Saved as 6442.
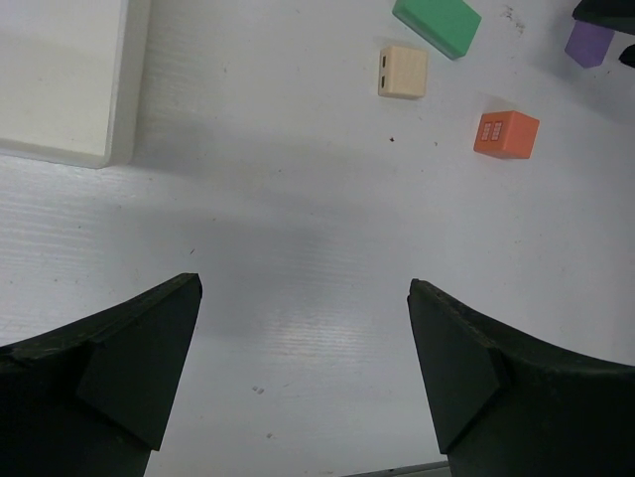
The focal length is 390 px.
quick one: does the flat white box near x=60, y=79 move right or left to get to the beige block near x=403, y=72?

right

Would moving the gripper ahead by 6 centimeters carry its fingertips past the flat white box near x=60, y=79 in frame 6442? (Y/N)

N

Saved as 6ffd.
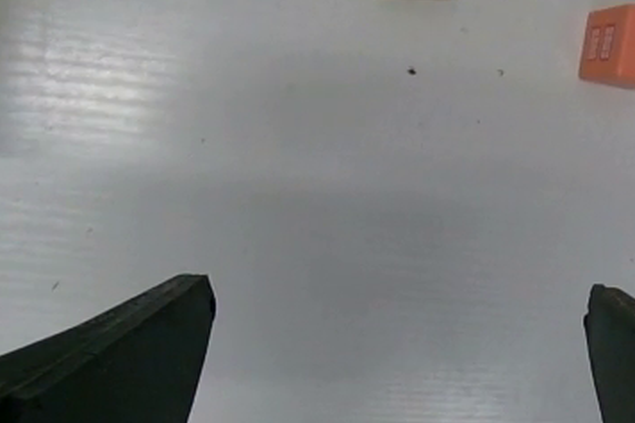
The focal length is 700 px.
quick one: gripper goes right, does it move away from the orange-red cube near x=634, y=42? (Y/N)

N

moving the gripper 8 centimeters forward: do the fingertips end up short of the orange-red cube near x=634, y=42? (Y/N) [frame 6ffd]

Y

